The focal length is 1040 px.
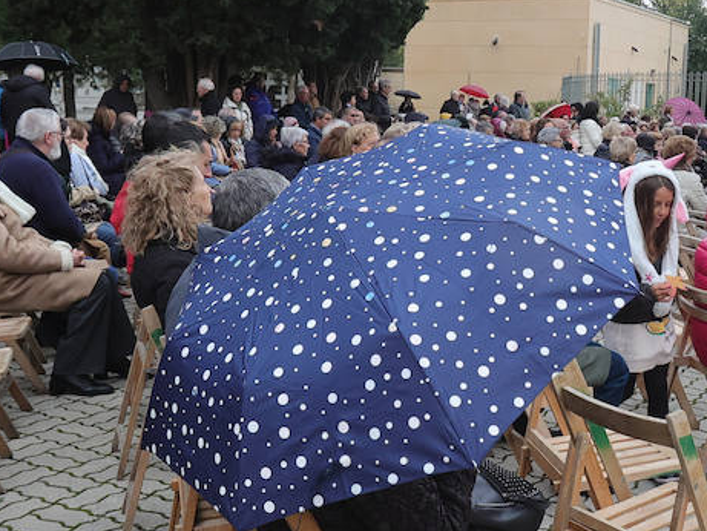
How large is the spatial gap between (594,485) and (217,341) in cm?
173

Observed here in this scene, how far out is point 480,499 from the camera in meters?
2.74

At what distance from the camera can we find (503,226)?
2.44 meters

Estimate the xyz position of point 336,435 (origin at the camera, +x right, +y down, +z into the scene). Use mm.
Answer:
(-26, 352, 2155)

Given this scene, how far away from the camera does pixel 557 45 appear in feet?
108

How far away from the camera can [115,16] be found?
59.3 feet

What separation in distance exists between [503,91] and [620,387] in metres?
30.4

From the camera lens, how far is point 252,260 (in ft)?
8.82

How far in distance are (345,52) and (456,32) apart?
14.9 metres

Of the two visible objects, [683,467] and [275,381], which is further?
[683,467]

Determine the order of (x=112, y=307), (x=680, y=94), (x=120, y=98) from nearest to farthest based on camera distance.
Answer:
(x=112, y=307)
(x=120, y=98)
(x=680, y=94)

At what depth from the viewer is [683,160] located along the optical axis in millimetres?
8213

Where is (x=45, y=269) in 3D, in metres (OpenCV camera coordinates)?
(-1.83, 0.05, 6.75)

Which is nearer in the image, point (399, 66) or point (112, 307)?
point (112, 307)

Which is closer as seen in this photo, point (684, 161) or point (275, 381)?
point (275, 381)

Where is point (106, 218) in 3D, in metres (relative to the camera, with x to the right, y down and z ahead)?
(-2.10, -0.38, 9.71)

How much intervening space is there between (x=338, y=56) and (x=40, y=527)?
1727 centimetres

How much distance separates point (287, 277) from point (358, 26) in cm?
1901

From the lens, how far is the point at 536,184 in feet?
8.76

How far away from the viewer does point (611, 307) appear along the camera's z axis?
2361 mm

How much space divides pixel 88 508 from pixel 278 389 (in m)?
3.15

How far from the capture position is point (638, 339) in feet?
16.1

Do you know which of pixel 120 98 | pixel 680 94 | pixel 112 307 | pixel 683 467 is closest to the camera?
pixel 683 467
